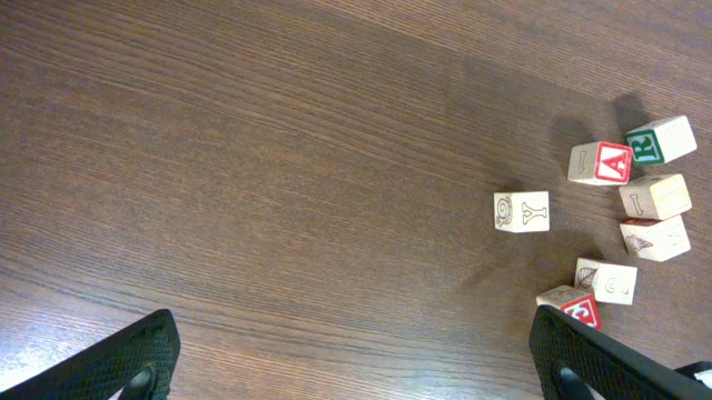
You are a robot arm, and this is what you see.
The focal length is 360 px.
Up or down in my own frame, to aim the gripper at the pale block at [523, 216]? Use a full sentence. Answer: In the gripper's own frame, pointing straight at the pale block at [523, 216] requires the gripper to move down.
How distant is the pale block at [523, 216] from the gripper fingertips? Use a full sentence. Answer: Measured from the fingertips, the pale block at [523, 216] is 21.9cm away.
